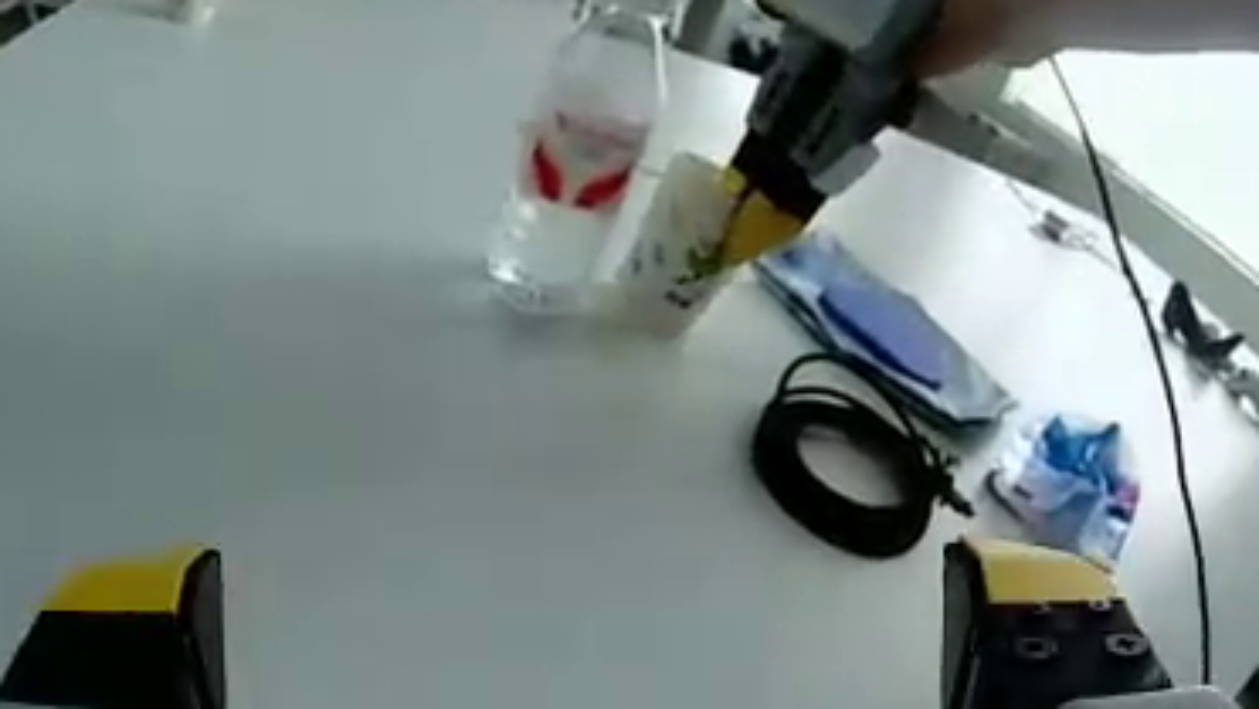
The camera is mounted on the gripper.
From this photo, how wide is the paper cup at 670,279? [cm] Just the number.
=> 5.4
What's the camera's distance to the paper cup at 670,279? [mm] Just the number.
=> 372
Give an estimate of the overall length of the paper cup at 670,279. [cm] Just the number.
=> 9.4
